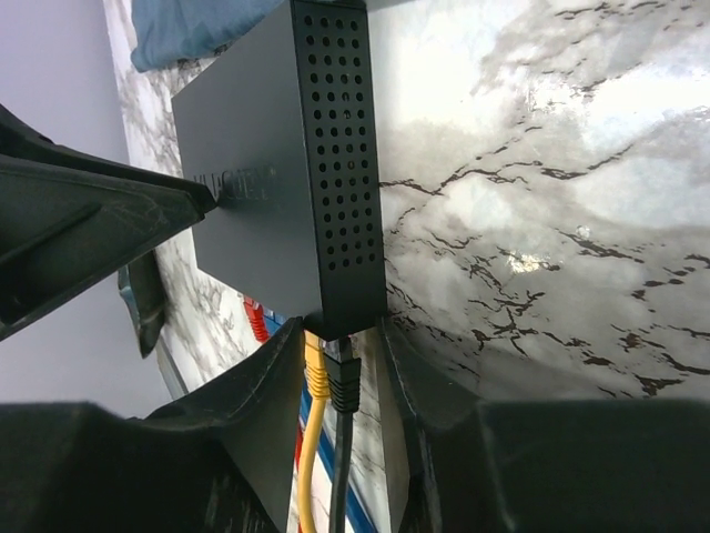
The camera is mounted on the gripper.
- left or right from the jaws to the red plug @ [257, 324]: Left
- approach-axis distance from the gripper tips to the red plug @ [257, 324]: 4.3 cm
